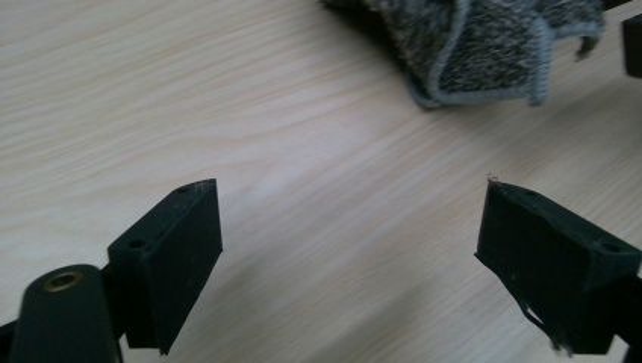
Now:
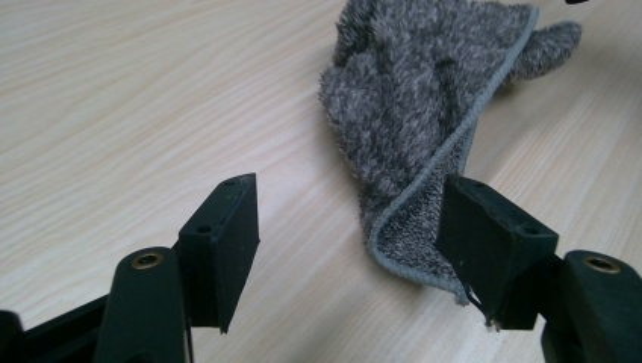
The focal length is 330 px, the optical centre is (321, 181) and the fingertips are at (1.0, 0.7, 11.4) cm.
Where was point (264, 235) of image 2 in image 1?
[264, 215]
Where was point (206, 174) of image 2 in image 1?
[210, 120]
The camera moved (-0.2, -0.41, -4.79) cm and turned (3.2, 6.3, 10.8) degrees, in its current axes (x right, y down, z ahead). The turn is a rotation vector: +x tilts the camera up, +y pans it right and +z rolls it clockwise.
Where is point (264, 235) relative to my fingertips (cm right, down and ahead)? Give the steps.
Same point in image 1: (264, 215)
Lens distortion: small
Without the rotation = (264, 215) rotated by (-3.2, -6.3, -10.8) degrees = (235, 249)
Parallax in x = 235 − 264 = -29 px
Pixels from centre = 235 − 321 = -86 px
Depth = (focal length × move right − pixels from centre × move ahead) / parallax = (330 × (-0.2) − (-86) × (-4.79)) / (-29) = (-66 − 411.94) / (-29) = -477.94 / (-29) = 16.5 cm
Right of the camera = (x − centre x) × depth / focal length = (264 − 321) × 16.5 / 330 = -2.9 cm
Down from the camera = (y − centre y) × depth / focal length = (235 − 181) × 16.5 / 330 = 2.7 cm
Offset = (right, down, depth) − fingertips = (-2.9, 2.7, 16.5) − (1.0, 0.7, 11.4) = (-3.9, 2.0, 5.1) cm
Would the fingertips close on that exact spot? no
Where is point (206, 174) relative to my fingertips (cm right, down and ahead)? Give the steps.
Same point in image 1: (210, 120)
Lens distortion: small
Without the rotation = (210, 120) rotated by (-3.2, -6.3, -10.8) degrees = (161, 163)
Parallax in x = 161 − 206 = -45 px
Pixels from centre = 161 − 321 = -160 px
Depth = (focal length × move right − pixels from centre × move ahead) / parallax = (330 × (-0.2) − (-160) × (-4.79)) / (-45) = (-66 − 766.4) / (-45) = -832.4 / (-45) = 18.5 cm
Right of the camera = (x − centre x) × depth / focal length = (206 − 321) × 18.5 / 330 = -6.4 cm
Down from the camera = (y − centre y) × depth / focal length = (174 − 181) × 18.5 / 330 = -0.4 cm
Offset = (right, down, depth) − fingertips = (-6.4, -0.4, 18.5) − (1.0, 0.7, 11.4) = (-7.4, -1.1, 7.1) cm
Would the fingertips close on that exact spot? no
